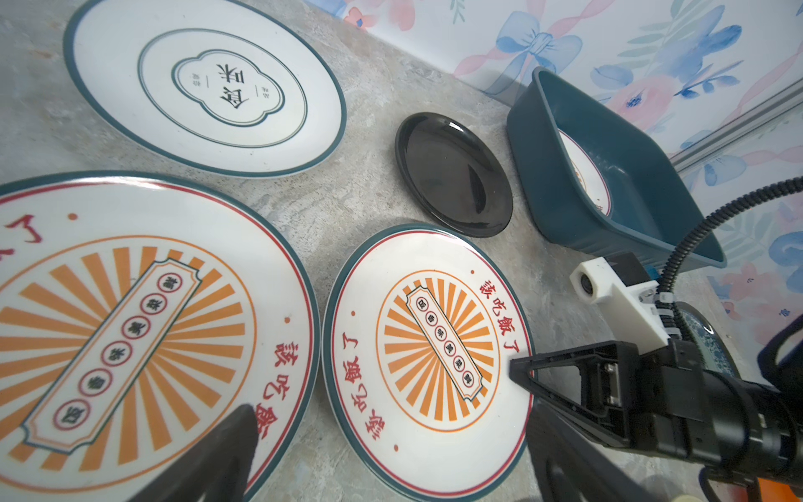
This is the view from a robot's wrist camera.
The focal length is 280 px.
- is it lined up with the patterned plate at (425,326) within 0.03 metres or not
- Nope
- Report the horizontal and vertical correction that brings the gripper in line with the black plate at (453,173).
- 0.065 metres to the right and 0.022 metres up
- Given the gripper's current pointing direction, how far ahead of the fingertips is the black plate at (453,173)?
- 0.259 metres
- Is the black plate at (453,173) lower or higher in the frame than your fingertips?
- Higher
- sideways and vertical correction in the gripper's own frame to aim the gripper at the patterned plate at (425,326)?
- 0.023 metres to the right and 0.061 metres down
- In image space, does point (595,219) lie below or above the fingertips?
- Above
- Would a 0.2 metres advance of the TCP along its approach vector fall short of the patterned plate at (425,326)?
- Nope
